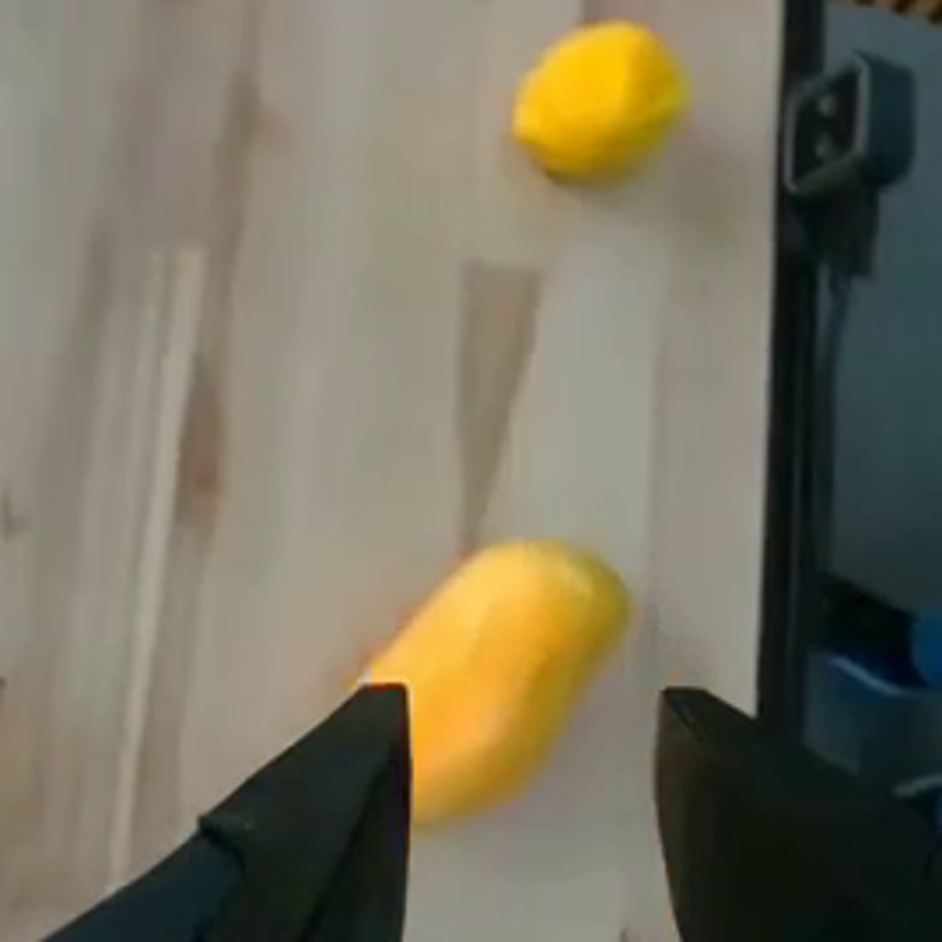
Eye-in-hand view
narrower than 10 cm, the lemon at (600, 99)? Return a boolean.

True

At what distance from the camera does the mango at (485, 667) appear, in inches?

Approx. 13.6 in

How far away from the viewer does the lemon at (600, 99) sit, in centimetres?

Approx. 40.1 cm

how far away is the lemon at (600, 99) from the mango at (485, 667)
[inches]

Approx. 8.2 in

